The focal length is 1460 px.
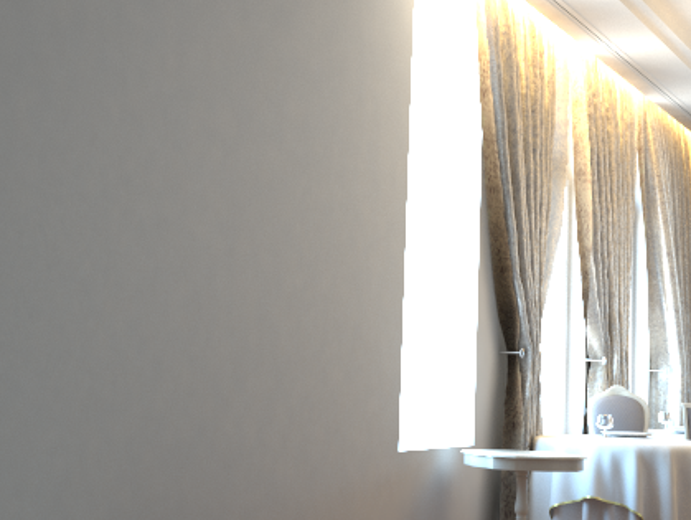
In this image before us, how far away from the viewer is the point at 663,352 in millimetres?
15229

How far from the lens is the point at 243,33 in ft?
24.3

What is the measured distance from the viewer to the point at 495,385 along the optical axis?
35.8ft

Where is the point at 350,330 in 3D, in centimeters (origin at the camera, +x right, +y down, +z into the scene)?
(3, 41, 860)

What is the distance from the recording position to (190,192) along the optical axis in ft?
22.8

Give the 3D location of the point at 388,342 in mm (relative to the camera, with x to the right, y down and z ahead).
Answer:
(265, 505, 9107)

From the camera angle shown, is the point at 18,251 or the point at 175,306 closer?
the point at 18,251

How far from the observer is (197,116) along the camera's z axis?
7.00m

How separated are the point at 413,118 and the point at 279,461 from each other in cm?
385

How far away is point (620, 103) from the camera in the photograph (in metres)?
13.8

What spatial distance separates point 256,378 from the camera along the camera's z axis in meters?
7.56

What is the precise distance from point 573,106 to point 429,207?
2540 mm

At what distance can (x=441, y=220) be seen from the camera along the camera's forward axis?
1074 cm

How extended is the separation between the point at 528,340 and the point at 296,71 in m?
3.77

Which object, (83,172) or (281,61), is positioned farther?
(281,61)

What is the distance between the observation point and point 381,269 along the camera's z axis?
901 cm

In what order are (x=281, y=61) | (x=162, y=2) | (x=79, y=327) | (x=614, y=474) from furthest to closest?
(x=614, y=474) → (x=281, y=61) → (x=162, y=2) → (x=79, y=327)

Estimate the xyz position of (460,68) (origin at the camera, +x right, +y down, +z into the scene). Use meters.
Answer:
(0.86, -1.42, 10.78)

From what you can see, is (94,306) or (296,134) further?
(296,134)

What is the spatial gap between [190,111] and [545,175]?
5.06 meters

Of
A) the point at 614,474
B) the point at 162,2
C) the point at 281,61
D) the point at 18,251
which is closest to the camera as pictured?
the point at 18,251

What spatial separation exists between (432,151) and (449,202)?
0.41 metres

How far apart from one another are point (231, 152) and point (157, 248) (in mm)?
831
